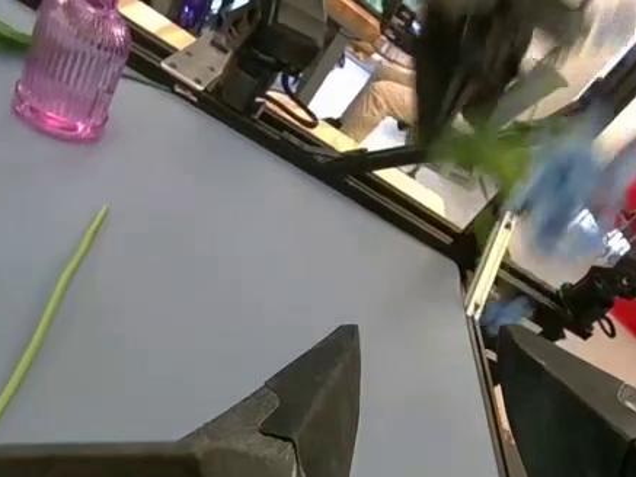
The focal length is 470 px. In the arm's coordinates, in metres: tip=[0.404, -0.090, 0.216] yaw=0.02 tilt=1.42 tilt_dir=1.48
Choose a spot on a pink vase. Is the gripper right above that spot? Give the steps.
Pink vase: at (70, 73)
Spot straight below the gripper: below the image
Offset right in the image ≈ -0.214 m
Offset up in the image ≈ 0.295 m
Image right, in the arm's axes = (cos(yaw), sin(yaw)) = (cos(0.02), sin(0.02)) = (1.000, 0.020)
Image up, in the arm's axes = (-sin(yaw), cos(yaw)) = (-0.020, 1.000)
Move = offset right * image right + offset up * image up = -0.214 * (1.000, 0.020) + 0.295 * (-0.020, 1.000) = (-0.220, 0.291) m
New position = tip + move = (0.404, -0.090) + (-0.220, 0.291) = (0.184, 0.201) m
Distance to move = sqrt((-0.220)^2 + 0.291^2) = 0.365 m
Lined up (within 0.02 m)? 0.365 >= 0.02, so no
